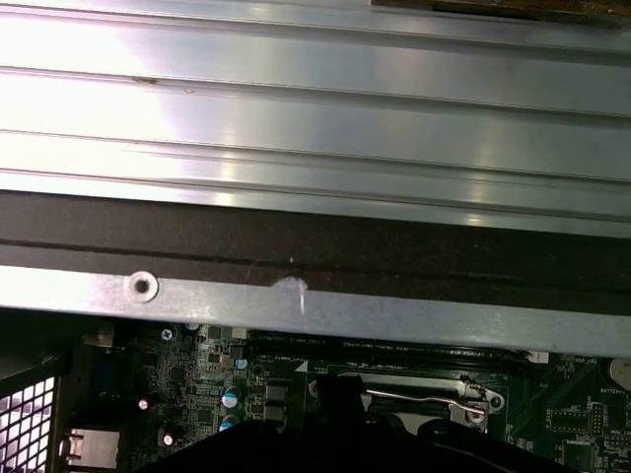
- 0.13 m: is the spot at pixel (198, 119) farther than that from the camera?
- Yes.
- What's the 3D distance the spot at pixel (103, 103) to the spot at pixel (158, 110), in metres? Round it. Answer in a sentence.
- The spot at pixel (103, 103) and the spot at pixel (158, 110) sit about 0.03 m from each other.
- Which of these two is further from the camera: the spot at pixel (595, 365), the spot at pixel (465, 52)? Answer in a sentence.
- Comparing the spot at pixel (465, 52) and the spot at pixel (595, 365), the more distant object is the spot at pixel (465, 52).
